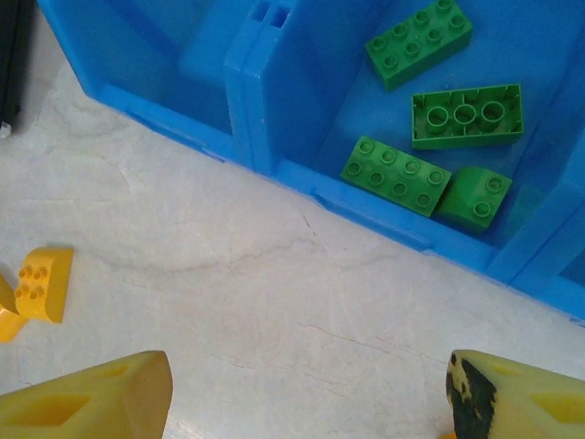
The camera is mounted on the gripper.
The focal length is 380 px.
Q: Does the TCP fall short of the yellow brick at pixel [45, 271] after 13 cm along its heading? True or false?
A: True.
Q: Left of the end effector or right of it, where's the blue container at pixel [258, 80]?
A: Left.
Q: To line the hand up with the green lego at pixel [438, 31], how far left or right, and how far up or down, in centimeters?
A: Right 8.6 cm; up 7.8 cm.
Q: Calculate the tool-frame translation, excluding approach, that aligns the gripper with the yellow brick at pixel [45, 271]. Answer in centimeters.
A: Left 21.4 cm; down 9.8 cm.
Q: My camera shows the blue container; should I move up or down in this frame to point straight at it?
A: Up.
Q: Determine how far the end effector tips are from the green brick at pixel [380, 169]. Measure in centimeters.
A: Roughly 17.4 cm.
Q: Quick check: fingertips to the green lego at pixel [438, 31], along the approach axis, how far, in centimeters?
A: Roughly 20.9 cm.
